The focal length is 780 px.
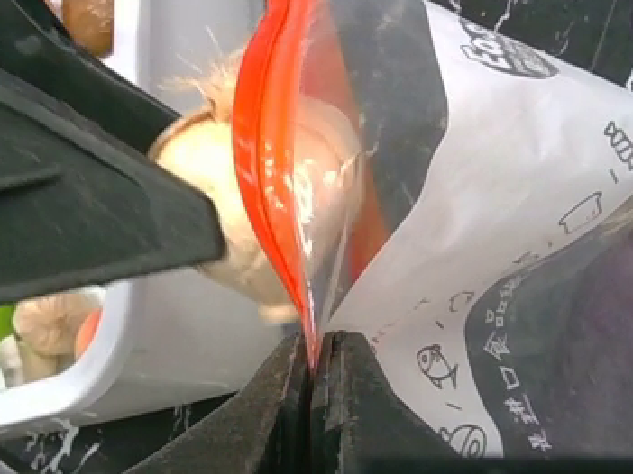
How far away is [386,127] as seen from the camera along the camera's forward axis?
0.431 feet

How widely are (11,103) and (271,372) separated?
0.257ft

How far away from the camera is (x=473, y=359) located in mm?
151

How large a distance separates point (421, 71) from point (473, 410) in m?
0.07

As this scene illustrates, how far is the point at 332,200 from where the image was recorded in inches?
4.88

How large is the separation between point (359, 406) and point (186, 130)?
0.08 m

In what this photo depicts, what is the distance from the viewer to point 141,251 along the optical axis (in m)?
0.16

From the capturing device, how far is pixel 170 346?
1.131 feet

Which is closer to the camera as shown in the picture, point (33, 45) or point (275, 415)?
point (275, 415)

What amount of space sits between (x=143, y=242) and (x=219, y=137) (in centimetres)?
2.6

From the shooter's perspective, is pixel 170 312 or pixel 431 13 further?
pixel 170 312

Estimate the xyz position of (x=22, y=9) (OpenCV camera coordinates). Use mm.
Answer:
(-74, -57, 202)

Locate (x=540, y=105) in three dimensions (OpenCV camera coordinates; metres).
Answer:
(0.041, -0.024, 0.141)

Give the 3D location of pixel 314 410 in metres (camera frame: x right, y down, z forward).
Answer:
(0.000, 0.025, 0.115)

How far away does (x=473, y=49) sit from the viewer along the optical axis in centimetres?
14.5

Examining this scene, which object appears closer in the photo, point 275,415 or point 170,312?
point 275,415

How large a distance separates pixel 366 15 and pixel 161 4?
246 mm

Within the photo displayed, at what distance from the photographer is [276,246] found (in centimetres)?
12.4

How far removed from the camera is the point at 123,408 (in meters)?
0.43

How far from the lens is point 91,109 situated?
19.5 cm

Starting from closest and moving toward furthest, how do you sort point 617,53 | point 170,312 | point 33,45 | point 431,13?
point 431,13, point 33,45, point 170,312, point 617,53

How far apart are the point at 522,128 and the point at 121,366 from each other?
0.21 metres

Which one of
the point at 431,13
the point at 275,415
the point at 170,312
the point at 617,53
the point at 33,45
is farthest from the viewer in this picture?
the point at 617,53
